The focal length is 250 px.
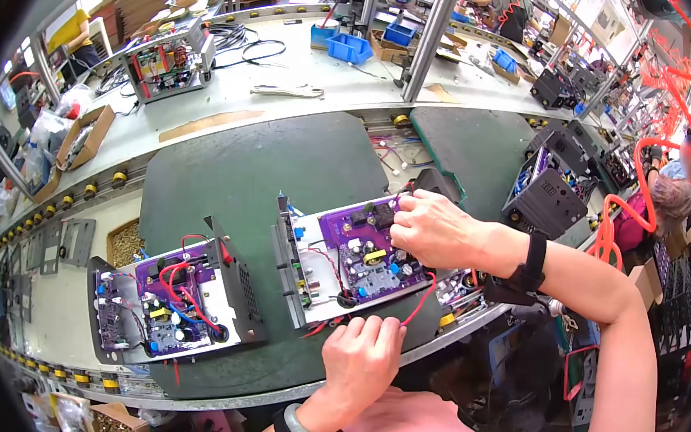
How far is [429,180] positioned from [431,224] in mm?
111

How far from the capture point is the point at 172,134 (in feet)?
1.84

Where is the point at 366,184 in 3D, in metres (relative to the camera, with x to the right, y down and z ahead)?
(0.046, -0.069, 0.551)

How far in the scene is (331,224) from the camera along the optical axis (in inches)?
13.73

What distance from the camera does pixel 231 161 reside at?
0.54 m

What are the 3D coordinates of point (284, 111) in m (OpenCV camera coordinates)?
(-0.168, -0.283, 0.636)

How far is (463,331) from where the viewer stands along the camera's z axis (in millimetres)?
426

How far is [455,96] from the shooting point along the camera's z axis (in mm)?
788

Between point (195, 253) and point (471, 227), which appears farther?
point (195, 253)

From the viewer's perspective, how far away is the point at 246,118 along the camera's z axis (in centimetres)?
61.2

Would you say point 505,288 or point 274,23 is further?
point 274,23

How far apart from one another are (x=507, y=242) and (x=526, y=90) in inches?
54.71

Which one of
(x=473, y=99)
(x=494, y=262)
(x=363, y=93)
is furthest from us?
(x=473, y=99)

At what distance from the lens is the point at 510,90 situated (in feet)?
3.20

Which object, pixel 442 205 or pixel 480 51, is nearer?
pixel 442 205

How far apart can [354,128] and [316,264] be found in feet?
1.34

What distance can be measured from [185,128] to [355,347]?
68.7 centimetres

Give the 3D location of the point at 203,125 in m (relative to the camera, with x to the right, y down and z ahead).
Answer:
(-0.395, -0.249, 0.588)

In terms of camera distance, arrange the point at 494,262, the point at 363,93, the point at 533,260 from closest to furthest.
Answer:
the point at 533,260 < the point at 494,262 < the point at 363,93

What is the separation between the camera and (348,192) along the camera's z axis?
0.54 metres

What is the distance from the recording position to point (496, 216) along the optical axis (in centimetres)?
53.7

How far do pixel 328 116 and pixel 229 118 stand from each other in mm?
276

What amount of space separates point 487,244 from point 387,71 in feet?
2.56
